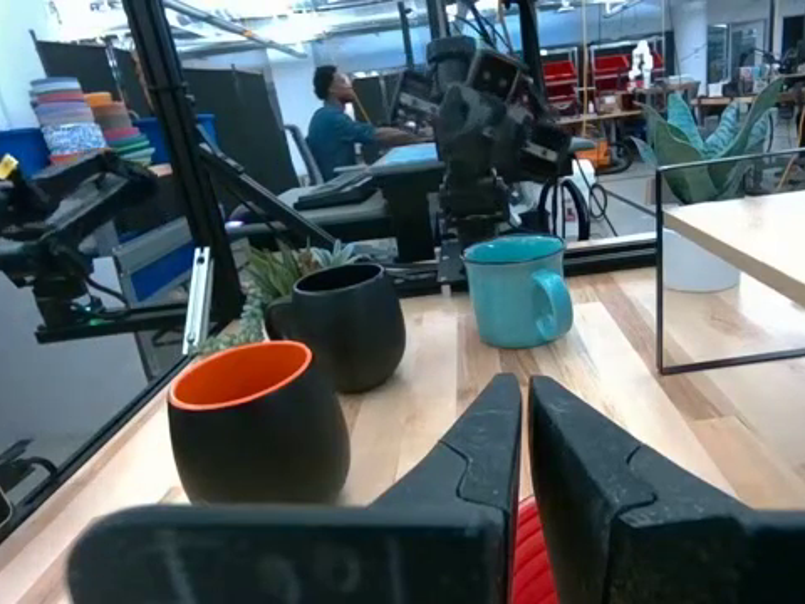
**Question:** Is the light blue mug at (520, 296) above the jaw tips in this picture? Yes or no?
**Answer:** Yes.

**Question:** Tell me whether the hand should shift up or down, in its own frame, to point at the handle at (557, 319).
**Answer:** Down.

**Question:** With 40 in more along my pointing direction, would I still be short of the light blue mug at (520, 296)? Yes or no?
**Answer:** No.

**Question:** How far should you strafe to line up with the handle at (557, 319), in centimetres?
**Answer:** 7 cm to the right.

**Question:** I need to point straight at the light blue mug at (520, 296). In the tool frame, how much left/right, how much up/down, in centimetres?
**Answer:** 4 cm to the right / 12 cm down.

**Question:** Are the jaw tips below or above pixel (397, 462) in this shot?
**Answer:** Above.

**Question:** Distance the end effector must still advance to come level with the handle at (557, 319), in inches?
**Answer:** Approximately 16 in.

